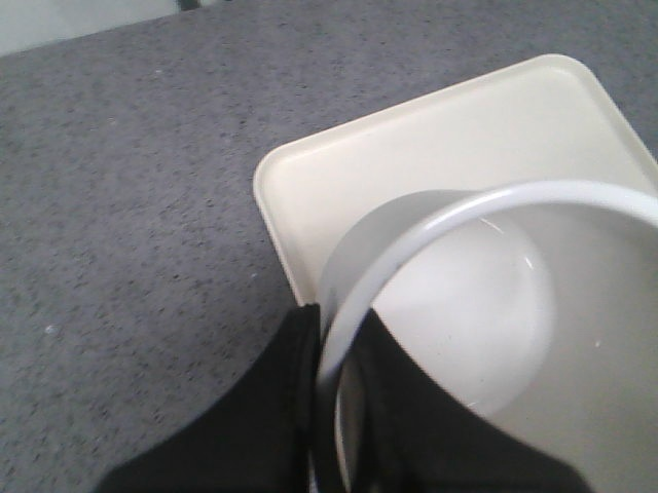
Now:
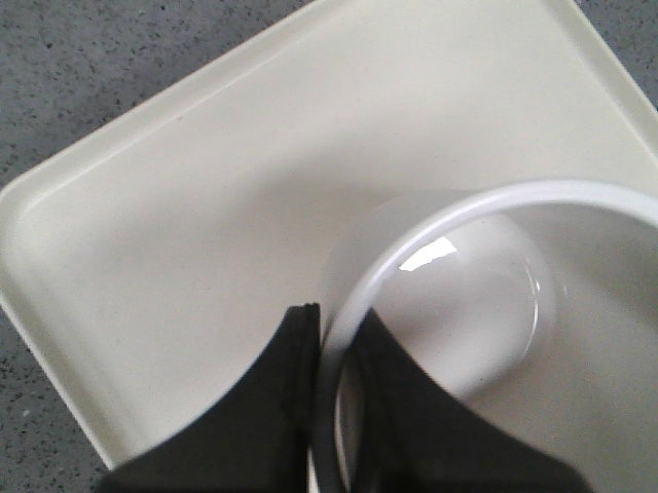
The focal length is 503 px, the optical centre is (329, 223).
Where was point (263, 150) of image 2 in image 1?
[409, 159]
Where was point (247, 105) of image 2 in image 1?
[403, 134]
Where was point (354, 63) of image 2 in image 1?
[469, 122]
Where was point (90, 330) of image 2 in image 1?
[297, 236]
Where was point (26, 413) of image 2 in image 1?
[253, 273]
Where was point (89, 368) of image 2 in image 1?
[294, 256]
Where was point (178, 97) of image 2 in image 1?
[366, 123]
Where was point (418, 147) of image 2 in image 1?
[504, 173]
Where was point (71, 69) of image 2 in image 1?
[309, 102]
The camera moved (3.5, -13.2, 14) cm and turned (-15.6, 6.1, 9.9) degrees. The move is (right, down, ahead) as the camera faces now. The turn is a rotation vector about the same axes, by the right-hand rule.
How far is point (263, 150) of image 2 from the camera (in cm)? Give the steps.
Same point in image 1: (409, 159)
Lens distortion: small
With the camera's turn undone = (409, 159) rotated by (15.6, -6.1, -9.9) degrees = (333, 4)
Shift in y = 4 - 150 = -146 px
Pixels from centre = 4 - 223 = -219 px
Depth = (focal length * move down - pixels from centre * move ahead) / shift = (503 * (-13.2) - (-219) * 14) / (-146) = (-6639.6 - (-3066)) / (-146) = -3573.6 / (-146) = 24.5 cm
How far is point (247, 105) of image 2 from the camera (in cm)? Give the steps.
Same point in image 1: (403, 134)
Lens distortion: small
With the camera's turn undone = (403, 134) rotated by (15.6, -6.1, -9.9) degrees = (323, -24)
Shift in y = -24 - 105 = -129 px
Pixels from centre = -24 - 223 = -247 px
Depth = (focal length * move down - pixels from centre * move ahead) / shift = (503 * (-13.2) - (-247) * 14) / (-129) = (-6639.6 - (-3458)) / (-129) = -3181.6 / (-129) = 24.7 cm
